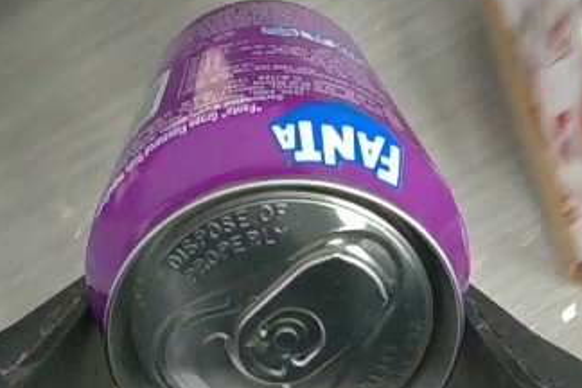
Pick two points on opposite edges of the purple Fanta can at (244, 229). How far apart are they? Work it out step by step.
True size ≈ 6.2 cm
Edges: (114, 175), (461, 321)
Size in the image = √((461 - 114)² + (321 - 175)²) = 376 px
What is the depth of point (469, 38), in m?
0.455
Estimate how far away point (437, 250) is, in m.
0.106
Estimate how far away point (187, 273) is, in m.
0.108
